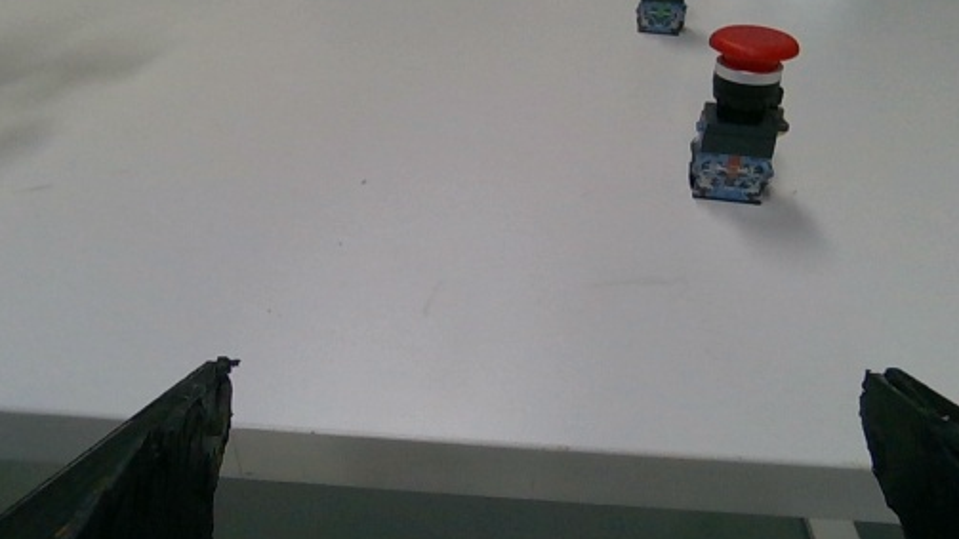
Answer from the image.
Which way must you shift to be aligned with the red-capped button at (746, 46): left or right? Format: JSON
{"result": "right"}
What's the along-axis gap between the gripper tips and the red-capped button at (746, 46) (cm)? No need to be exact. Format: JSON
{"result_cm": 24}
